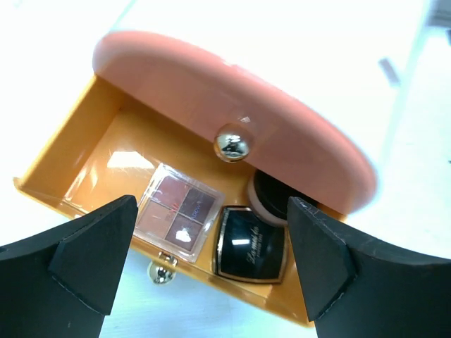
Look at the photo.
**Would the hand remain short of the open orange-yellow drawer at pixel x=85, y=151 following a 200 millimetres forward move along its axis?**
No.

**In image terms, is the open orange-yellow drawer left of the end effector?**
Yes.

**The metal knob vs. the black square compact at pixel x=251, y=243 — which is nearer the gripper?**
Should be the metal knob.

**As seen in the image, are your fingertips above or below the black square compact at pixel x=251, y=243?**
In the image, the fingertips are above the black square compact at pixel x=251, y=243.

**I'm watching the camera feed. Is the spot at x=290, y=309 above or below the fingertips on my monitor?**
The spot at x=290, y=309 appears below the fingertips in the photo.

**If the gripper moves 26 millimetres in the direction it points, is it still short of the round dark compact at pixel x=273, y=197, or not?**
Yes.

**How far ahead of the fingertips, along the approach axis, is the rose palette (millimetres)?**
The rose palette is 48 millimetres ahead.

